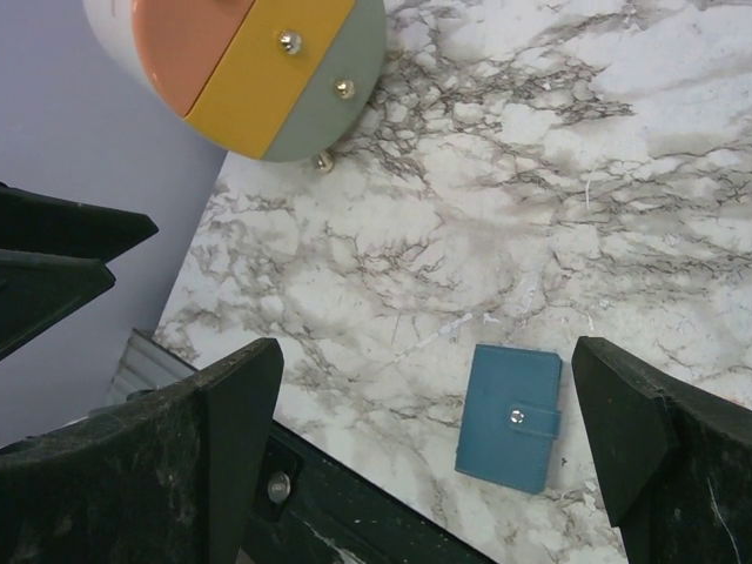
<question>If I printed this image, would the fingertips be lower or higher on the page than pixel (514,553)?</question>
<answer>In the image, the fingertips appear higher than pixel (514,553).</answer>
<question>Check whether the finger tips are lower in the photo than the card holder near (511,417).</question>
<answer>No.</answer>
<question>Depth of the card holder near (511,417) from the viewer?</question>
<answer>38.8 cm, roughly.</answer>
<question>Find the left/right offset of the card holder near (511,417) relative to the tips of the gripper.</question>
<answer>Around 5.4 cm to the right.</answer>
